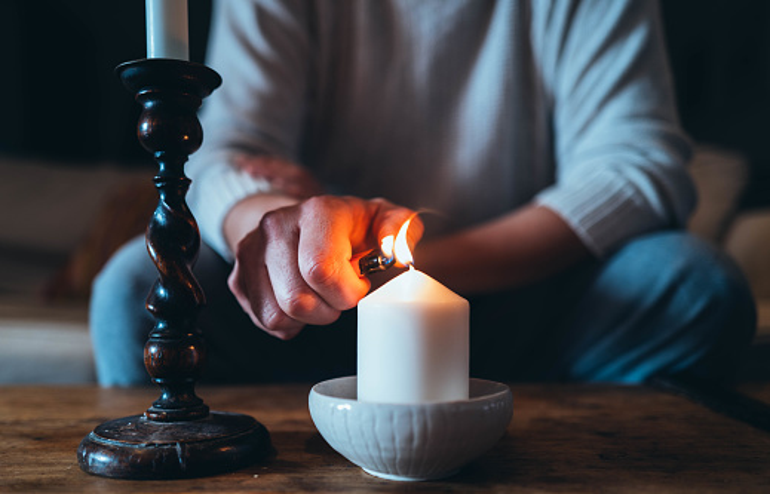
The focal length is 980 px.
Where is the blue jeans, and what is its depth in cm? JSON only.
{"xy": [509, 330], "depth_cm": 100.0}
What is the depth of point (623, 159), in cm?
98.9
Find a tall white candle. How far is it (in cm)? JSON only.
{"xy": [413, 343], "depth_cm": 58.2}
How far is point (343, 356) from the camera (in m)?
0.966
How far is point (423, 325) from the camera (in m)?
0.582
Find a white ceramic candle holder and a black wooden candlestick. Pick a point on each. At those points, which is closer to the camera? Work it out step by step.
White ceramic candle holder: pixel (411, 429), depth: about 55.4 cm
Black wooden candlestick: pixel (172, 306), depth: about 61.9 cm
Compare the depths: 55.4 < 61.9
Closer to the camera: white ceramic candle holder
